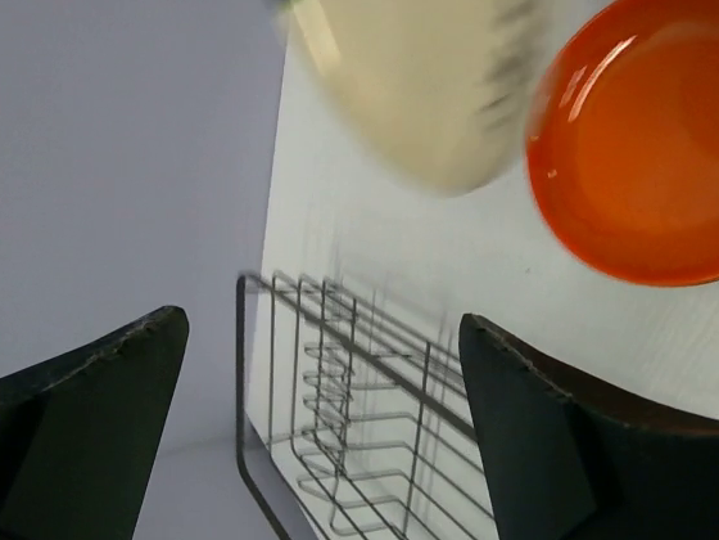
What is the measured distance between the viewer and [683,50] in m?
0.257

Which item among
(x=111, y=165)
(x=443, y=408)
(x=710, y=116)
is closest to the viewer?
(x=710, y=116)

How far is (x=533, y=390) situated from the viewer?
0.092m

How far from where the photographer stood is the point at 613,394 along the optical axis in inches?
3.41

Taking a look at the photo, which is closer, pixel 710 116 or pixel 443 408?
pixel 710 116

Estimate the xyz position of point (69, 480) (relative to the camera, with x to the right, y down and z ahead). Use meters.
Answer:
(-0.051, 0.037, 0.087)

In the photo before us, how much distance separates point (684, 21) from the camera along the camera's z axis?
9.97 inches

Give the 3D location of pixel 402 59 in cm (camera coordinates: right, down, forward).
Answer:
(1.9, -9.4, 22.5)

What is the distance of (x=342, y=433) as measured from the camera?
1.959 feet

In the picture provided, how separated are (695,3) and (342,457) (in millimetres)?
534

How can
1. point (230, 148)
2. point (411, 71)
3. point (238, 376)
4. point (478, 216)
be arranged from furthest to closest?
point (238, 376)
point (230, 148)
point (478, 216)
point (411, 71)

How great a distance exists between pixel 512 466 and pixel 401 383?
1.297ft

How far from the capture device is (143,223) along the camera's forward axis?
621 mm

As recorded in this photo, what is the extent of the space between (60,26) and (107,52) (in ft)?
0.152

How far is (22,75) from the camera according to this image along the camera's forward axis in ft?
1.595

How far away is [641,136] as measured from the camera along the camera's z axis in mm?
280

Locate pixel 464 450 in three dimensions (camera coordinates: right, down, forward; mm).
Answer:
(88, 153, 431)

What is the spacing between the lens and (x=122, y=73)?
53.3 centimetres

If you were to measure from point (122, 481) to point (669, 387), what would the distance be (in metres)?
0.289

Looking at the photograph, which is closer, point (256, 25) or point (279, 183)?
point (256, 25)

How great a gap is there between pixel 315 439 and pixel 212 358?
0.222 metres

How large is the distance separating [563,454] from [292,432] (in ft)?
2.236

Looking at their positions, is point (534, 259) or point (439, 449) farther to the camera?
point (439, 449)
